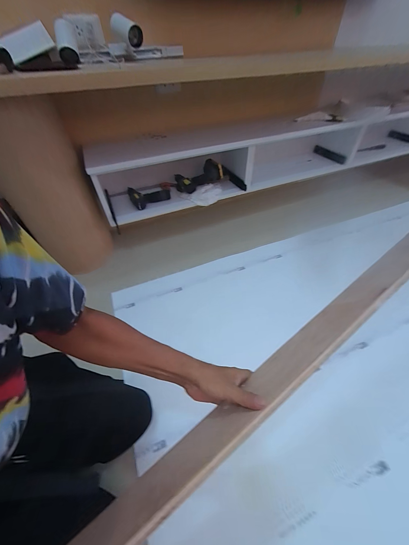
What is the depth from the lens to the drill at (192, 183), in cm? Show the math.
Edge pixels: (176, 188), (222, 166)
Real span across the view: about 26.8 cm
Apparent span = sqrt((222 - 176)^2 + (188 - 166)^2) = 51 px
Focal length: about 220 px
Distance = focal length * real span / apparent span = 220 * 26.8 / 51 = 115.6 cm
